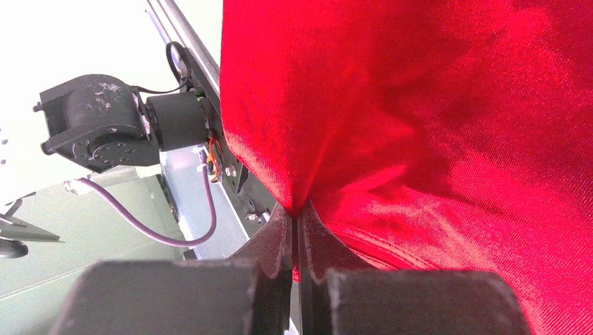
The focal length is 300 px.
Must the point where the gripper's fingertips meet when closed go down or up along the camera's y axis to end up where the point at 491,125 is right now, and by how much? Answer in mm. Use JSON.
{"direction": "up", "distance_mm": 32}

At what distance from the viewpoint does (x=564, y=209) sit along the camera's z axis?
100 millimetres

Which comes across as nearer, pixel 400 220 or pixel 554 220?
pixel 554 220

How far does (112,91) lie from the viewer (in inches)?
11.40

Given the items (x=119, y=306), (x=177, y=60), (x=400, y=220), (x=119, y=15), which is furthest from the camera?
(x=119, y=15)

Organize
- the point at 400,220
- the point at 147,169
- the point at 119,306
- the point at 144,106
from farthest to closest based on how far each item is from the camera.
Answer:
the point at 147,169, the point at 144,106, the point at 400,220, the point at 119,306

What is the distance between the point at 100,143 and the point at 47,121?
5.1 centimetres

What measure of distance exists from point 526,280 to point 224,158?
0.966 ft

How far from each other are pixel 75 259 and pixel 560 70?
169.3 cm

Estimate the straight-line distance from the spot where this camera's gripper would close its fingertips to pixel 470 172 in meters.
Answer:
0.078

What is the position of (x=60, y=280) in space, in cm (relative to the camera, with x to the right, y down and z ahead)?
(-105.6, 50.2, 131.9)

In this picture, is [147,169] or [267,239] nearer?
[267,239]

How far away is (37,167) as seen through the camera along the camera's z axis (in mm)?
270

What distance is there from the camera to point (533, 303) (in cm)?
11.9

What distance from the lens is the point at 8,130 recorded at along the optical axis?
267 mm

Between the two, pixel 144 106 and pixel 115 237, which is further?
pixel 115 237

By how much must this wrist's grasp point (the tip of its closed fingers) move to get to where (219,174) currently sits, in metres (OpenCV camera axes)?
(-0.098, -0.008, 0.231)

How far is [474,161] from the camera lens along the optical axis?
11.6 cm

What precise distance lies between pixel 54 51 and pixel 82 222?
1.023 metres

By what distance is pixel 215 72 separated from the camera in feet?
1.093

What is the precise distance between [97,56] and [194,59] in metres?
0.308

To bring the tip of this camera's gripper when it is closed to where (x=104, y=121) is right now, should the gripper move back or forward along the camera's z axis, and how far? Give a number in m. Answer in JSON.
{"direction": "forward", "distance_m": 0.120}

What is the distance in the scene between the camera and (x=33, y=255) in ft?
4.008

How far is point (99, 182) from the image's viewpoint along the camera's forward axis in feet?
2.212

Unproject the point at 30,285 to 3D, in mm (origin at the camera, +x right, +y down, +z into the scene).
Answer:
(-1133, 499, 1259)

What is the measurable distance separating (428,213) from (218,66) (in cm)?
26.9

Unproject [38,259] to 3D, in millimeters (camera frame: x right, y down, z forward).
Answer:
(-1085, 381, 1239)
